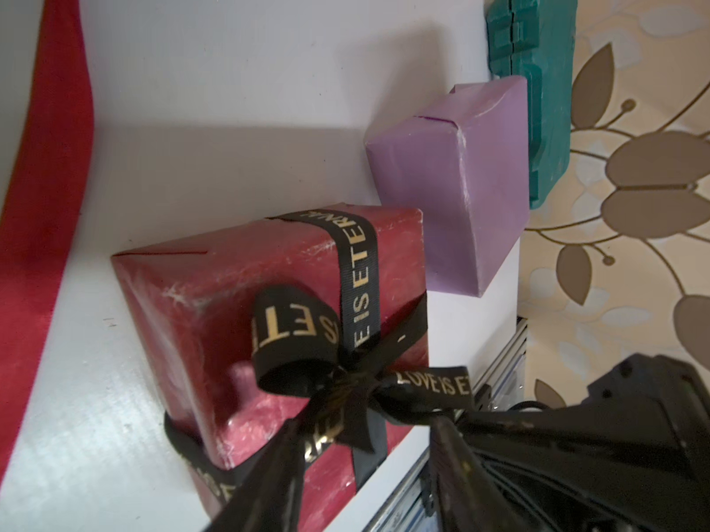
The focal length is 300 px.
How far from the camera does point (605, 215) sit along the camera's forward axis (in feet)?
1.602

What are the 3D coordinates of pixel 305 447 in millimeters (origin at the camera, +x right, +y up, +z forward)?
(-17, -60, 106)

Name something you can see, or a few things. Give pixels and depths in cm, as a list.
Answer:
- lilac box (459, 184): 19.7 cm
- red ribbon (34, 208): 11.8 cm

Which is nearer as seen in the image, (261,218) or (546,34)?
(261,218)

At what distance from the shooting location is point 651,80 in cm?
41.1

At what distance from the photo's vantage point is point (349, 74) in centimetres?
21.2

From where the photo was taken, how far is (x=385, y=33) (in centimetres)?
23.2

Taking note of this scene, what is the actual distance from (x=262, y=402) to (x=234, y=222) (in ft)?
0.326

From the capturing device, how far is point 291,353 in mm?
83

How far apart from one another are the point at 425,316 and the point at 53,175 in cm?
17.8

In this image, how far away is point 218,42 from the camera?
15.4 centimetres

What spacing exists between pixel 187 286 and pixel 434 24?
0.310m

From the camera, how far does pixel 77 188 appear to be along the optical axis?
126 millimetres

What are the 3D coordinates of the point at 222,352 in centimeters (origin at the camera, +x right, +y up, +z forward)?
(-4.2, -2.6, 9.6)

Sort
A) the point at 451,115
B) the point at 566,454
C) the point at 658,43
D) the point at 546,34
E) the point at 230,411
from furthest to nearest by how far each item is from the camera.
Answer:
the point at 658,43 > the point at 546,34 > the point at 451,115 > the point at 566,454 > the point at 230,411

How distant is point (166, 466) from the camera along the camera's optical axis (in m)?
0.162

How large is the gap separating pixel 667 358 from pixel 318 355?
19.1cm

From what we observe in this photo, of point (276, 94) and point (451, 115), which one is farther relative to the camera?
point (451, 115)
